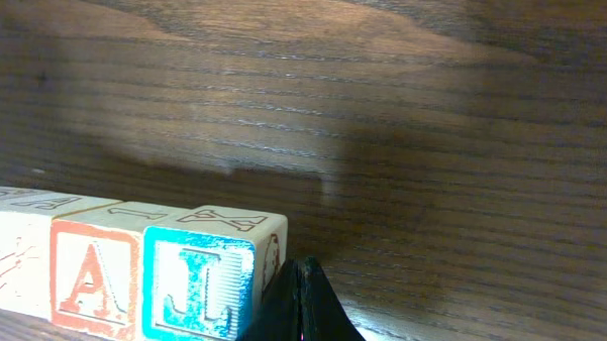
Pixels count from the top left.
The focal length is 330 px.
- What's the camera's distance to the surface at (307, 119)?
(A) 18 cm
(B) 6 cm
(C) 10 cm
(D) 3 cm
- C
- What's the camera's distance to the surface at (302, 24)?
(A) 5 cm
(B) 10 cm
- B
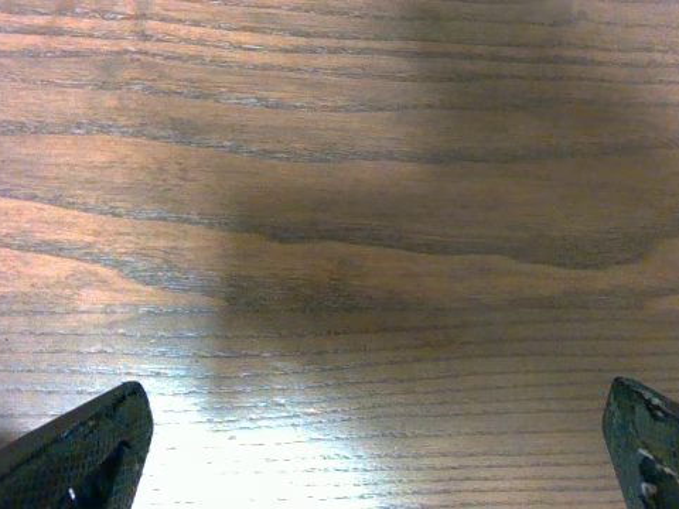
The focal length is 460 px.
- What's the camera's distance to the surface at (91, 163)?
(A) 14 cm
(B) 31 cm
- A
- What's the camera's distance to the surface at (539, 318)?
(A) 25 cm
(B) 15 cm
(C) 9 cm
- B
